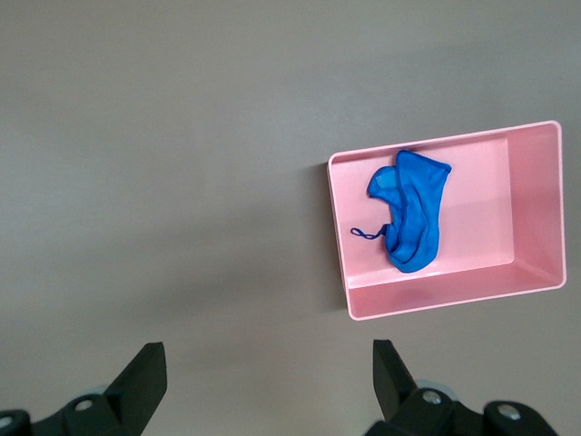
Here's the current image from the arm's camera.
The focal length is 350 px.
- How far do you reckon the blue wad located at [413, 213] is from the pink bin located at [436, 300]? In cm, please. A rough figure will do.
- 14cm
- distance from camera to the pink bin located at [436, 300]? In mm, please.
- 530mm
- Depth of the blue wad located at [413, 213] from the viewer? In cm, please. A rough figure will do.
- 56cm
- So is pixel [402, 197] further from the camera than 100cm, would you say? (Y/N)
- N
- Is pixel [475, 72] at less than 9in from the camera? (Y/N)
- N
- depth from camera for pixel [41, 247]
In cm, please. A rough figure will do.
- 58cm
